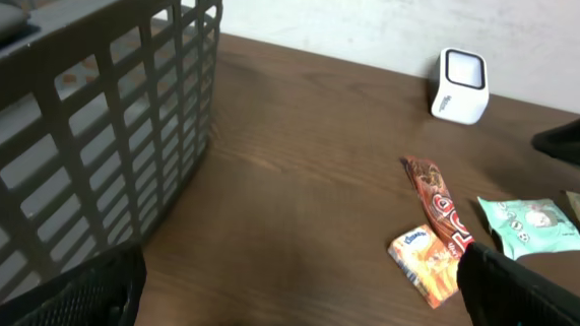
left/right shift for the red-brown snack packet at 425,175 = 17.1 centimetres right
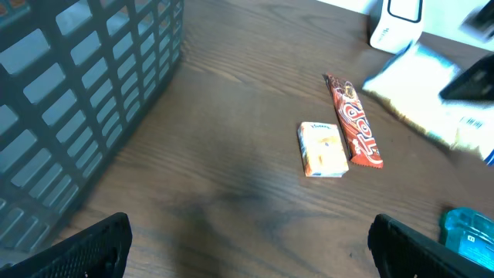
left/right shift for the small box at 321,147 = 9.7 centimetres right
